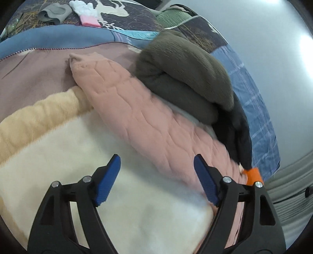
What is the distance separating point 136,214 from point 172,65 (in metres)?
0.248

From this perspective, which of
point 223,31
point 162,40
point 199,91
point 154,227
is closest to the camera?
point 154,227

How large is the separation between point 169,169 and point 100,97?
4.89 inches

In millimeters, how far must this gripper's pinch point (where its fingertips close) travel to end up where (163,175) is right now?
49

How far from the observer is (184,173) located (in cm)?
15.8

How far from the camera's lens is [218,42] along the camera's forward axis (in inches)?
31.23

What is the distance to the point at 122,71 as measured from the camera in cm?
17.3

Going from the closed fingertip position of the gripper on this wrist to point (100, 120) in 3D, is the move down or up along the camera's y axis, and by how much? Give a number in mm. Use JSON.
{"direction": "up", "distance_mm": 41}

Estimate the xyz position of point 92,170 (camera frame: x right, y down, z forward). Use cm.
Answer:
(-6.9, 4.7, 10.8)

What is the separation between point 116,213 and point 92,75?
163 millimetres

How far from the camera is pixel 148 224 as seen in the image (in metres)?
0.112

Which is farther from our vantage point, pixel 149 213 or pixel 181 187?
pixel 181 187

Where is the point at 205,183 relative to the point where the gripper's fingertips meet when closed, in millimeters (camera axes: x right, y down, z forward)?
(38, 12, -46)

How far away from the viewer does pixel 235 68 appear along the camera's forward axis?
2.650 feet

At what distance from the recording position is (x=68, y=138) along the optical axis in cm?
10.4

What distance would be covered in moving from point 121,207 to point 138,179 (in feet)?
0.140

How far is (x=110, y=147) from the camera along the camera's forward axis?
0.135m

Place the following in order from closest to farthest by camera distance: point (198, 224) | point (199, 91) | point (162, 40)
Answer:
point (198, 224)
point (162, 40)
point (199, 91)

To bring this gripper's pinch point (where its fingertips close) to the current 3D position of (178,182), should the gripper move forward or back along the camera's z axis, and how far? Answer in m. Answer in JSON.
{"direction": "forward", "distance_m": 0.042}

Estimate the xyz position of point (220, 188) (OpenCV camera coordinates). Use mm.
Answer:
(42, 42, 66)

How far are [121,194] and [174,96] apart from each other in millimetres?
210

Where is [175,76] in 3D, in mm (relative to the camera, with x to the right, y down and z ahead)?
(36, -98, 229)

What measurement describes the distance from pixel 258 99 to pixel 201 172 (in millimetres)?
1175

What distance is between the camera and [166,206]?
139 mm

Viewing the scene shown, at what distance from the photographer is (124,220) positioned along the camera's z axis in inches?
3.93

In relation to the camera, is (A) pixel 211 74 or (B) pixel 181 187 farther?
(A) pixel 211 74

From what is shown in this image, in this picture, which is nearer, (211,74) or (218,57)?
(211,74)
